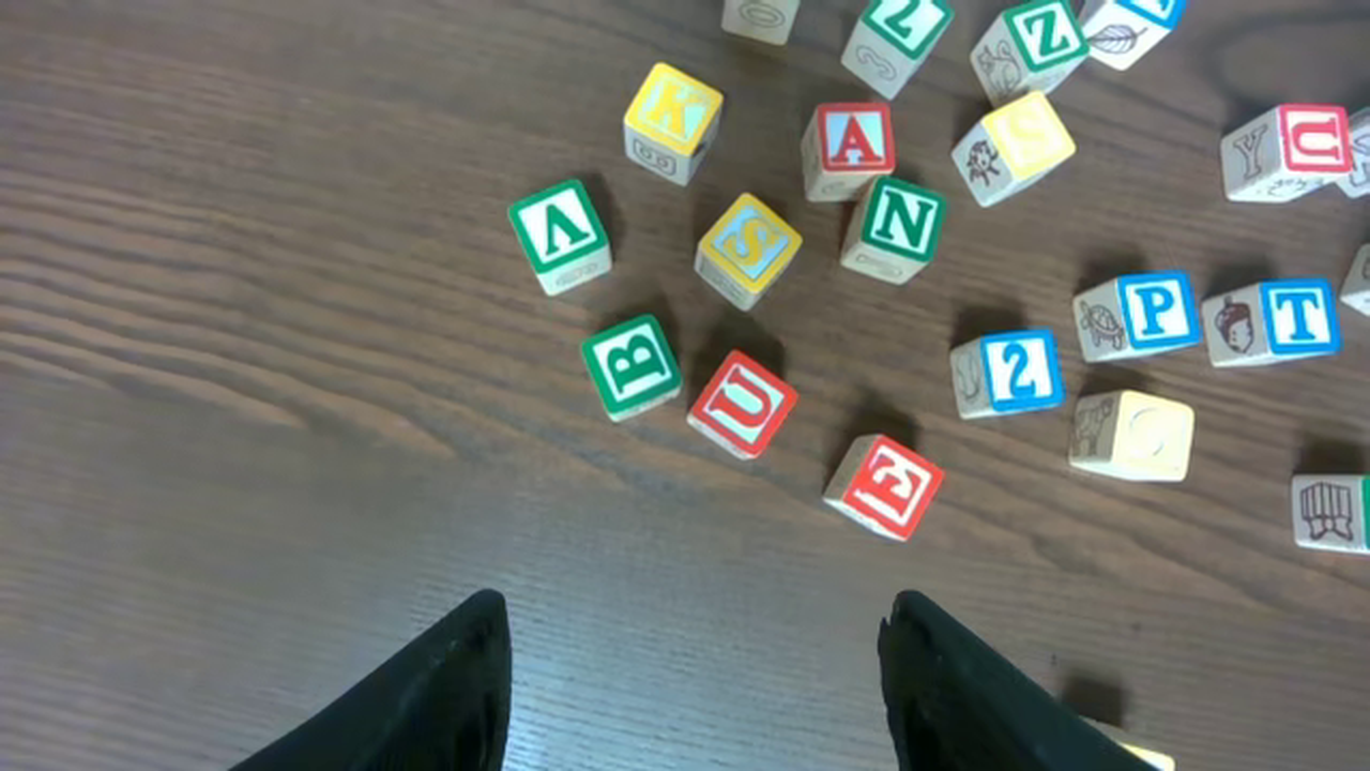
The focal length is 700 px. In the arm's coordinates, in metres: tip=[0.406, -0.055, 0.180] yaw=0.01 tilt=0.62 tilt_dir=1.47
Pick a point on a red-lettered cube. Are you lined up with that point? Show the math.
Red-lettered cube: pixel (887, 480)
Going straight down, the gripper lands at: (649, 544)
Gap right in the image ≈ 0.086 m
Gap up in the image ≈ 0.025 m
Image right, in the arm's axes = (cos(yaw), sin(yaw)) = (cos(0.01), sin(0.01)) = (1.000, 0.010)
Image up, in the arm's axes = (-sin(yaw), cos(yaw)) = (-0.010, 1.000)
Move = gap right × image right + gap up × image up = 0.086 × (1.000, 0.010) + 0.025 × (-0.010, 1.000) = (0.086, 0.026) m
Goal = tip + move = (0.406, -0.055) + (0.086, 0.026) = (0.492, -0.029) m
Length of the move = √(0.086² + 0.026²) = 0.090 m
Lined up (within 0.02 m)? 0.090 ≥ 0.02, so no
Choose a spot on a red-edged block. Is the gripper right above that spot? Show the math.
Red-edged block: pixel (743, 405)
Going straight down, the gripper lands at: (649, 544)
Gap right in the image ≈ 0.033 m
Gap up in the image ≈ 0.053 m
Image right, in the arm's axes = (cos(yaw), sin(yaw)) = (cos(0.01), sin(0.01)) = (1.000, 0.010)
Image up, in the arm's axes = (-sin(yaw), cos(yaw)) = (-0.010, 1.000)
Move = gap right × image right + gap up × image up = 0.033 × (1.000, 0.010) + 0.053 × (-0.010, 1.000) = (0.032, 0.053) m
Goal = tip + move = (0.406, -0.055) + (0.032, 0.053) = (0.438, -0.002) m
Length of the move = √(0.032² + 0.053²) = 0.062 m
Lined up (within 0.02 m)? 0.062 ≥ 0.02, so no
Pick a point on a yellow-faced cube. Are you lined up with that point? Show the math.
Yellow-faced cube: pixel (750, 245)
Going straight down, the gripper lands at: (649, 544)
Gap right in the image ≈ 0.034 m
Gap up in the image ≈ 0.114 m
Image right, in the arm's axes = (cos(yaw), sin(yaw)) = (cos(0.01), sin(0.01)) = (1.000, 0.010)
Image up, in the arm's axes = (-sin(yaw), cos(yaw)) = (-0.010, 1.000)
Move = gap right × image right + gap up × image up = 0.034 × (1.000, 0.010) + 0.114 × (-0.010, 1.000) = (0.033, 0.114) m
Goal = tip + move = (0.406, -0.055) + (0.033, 0.114) = (0.439, 0.059) m
Length of the move = √(0.033² + 0.114²) = 0.119 m
Lined up (within 0.02 m)? 0.119 ≥ 0.02, so no
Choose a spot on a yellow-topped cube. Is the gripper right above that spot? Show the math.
Yellow-topped cube: pixel (677, 106)
Going straight down, the gripper lands at: (649, 544)
Gap right in the image ≈ 0.006 m
Gap up in the image ≈ 0.169 m
Image right, in the arm's axes = (cos(yaw), sin(yaw)) = (cos(0.01), sin(0.01)) = (1.000, 0.010)
Image up, in the arm's axes = (-sin(yaw), cos(yaw)) = (-0.010, 1.000)
Move = gap right × image right + gap up × image up = 0.006 × (1.000, 0.010) + 0.169 × (-0.010, 1.000) = (0.004, 0.169) m
Goal = tip + move = (0.406, -0.055) + (0.004, 0.169) = (0.410, 0.114) m
Length of the move = √(0.004² + 0.169²) = 0.169 m
Lined up (within 0.02 m)? 0.169 ≥ 0.02, so no
